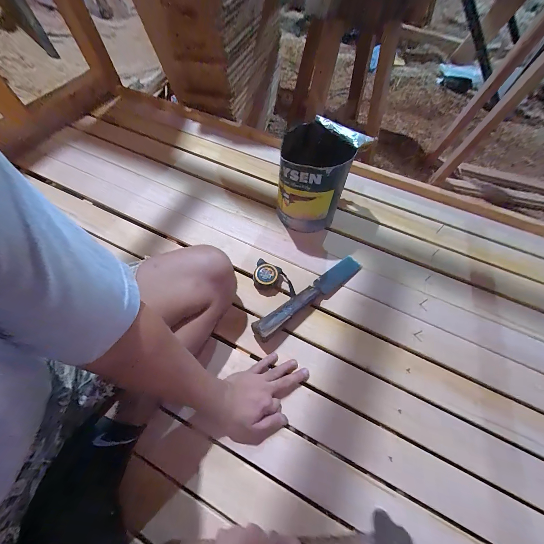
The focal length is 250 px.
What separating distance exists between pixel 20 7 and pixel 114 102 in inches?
30.08

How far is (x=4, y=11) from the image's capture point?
1065 mm

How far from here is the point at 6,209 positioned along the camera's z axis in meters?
0.169

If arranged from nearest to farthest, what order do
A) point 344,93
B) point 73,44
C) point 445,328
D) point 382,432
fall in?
point 382,432, point 445,328, point 344,93, point 73,44

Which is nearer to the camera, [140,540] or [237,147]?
[140,540]

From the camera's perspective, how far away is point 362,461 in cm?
42.4

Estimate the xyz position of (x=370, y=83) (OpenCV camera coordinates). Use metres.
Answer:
(0.519, -0.994, 1.300)

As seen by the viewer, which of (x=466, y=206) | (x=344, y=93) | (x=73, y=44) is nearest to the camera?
(x=466, y=206)

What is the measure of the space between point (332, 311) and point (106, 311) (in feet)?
1.416

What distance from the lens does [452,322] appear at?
0.530m

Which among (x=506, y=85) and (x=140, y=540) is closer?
(x=140, y=540)

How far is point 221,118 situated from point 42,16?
1.947 m

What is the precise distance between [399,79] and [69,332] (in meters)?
2.019

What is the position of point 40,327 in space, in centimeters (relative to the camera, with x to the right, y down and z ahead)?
(-19.8, 4.8, 21.0)

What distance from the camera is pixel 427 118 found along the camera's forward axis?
1.260 m

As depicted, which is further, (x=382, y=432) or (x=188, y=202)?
(x=188, y=202)

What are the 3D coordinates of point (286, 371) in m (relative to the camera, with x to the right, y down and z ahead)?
(0.028, 0.197, 0.487)

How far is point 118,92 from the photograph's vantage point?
35.22 inches

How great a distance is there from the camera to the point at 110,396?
1.298ft

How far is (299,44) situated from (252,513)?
7.225 feet

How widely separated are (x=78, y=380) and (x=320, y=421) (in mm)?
401

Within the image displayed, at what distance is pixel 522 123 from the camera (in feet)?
4.008

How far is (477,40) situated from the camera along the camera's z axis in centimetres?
148.8
